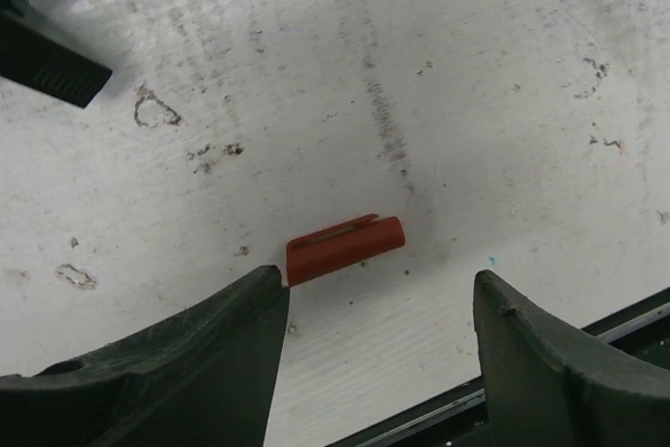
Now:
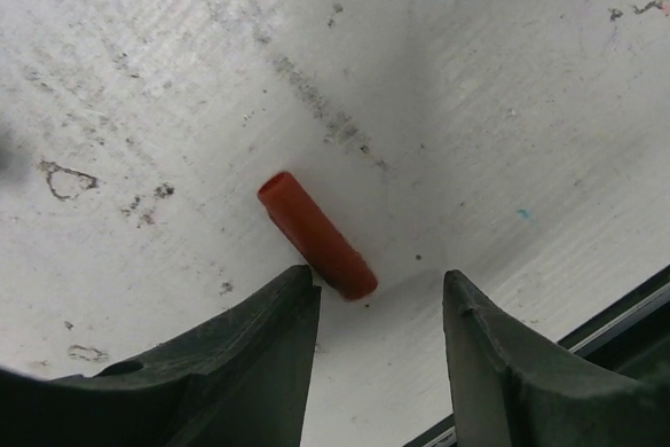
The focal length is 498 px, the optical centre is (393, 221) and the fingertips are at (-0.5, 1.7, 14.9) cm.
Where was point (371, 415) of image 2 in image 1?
[311, 408]
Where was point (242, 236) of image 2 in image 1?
[278, 210]
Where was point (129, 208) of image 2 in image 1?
[196, 153]
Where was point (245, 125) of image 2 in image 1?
[325, 121]
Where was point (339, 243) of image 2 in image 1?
[355, 241]
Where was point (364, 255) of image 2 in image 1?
[368, 258]
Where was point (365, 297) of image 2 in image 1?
[353, 295]
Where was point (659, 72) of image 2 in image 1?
[606, 188]
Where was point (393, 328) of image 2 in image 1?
[362, 329]
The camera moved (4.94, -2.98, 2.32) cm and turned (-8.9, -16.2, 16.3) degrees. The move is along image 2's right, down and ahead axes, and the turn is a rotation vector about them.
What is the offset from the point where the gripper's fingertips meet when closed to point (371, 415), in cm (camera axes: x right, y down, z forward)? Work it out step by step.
Match in image 1: (311, 408)
Lens distortion: small
Corrected for the turn = (311, 408) rotated by (8.9, 16.2, -16.3) degrees = (495, 321)
Parallax in x = 495 − 371 = 124 px
Pixels from centre = 495 − 393 = 102 px
Depth = (focal length × move right − pixels from centre × move ahead) ÷ parallax = (498 × 4.94 − 102 × 2.32) ÷ 124 = (2460.12 − 236.64) ÷ 124 = 2223.48 ÷ 124 = 17.9 cm
Right of the camera = (x − centre x) × depth ÷ focal length = (371 − 393) × 17.9 ÷ 498 = -0.8 cm
Down from the camera = (y − centre y) × depth ÷ focal length = (415 − 221) × 17.9 ÷ 498 = 7.0 cm
Offset = (right, down, depth) − fingertips = (-0.8, 7.0, 17.9) − (-0.5, 1.7, 14.9) = (-0.3, 5.3, 3.0) cm
If I closed now, would that point be between the fingertips? no
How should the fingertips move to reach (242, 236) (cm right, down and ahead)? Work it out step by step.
Match in image 1: (278, 210)
Lens distortion: small
Corrected for the turn = (278, 210) rotated by (8.9, 16.2, -16.3) degrees = (409, 146)
Parallax in x = 409 − 242 = 167 px
Pixels from centre = 409 − 393 = 16 px
Depth = (focal length × move right − pixels from centre × move ahead) ÷ parallax = (498 × 4.94 − 16 × 2.32) ÷ 167 = (2460.12 − 37.12) ÷ 167 = 2423 ÷ 167 = 14.5 cm
Right of the camera = (x − centre x) × depth ÷ focal length = (242 − 393) × 14.5 ÷ 498 = -4.4 cm
Down from the camera = (y − centre y) × depth ÷ focal length = (236 − 221) × 14.5 ÷ 498 = 0.4 cm
Offset = (right, down, depth) − fingertips = (-4.4, 0.4, 14.5) − (-0.5, 1.7, 14.9) = (-3.9, -1.3, -0.4) cm
If I closed now, would that point be between the fingertips? maybe
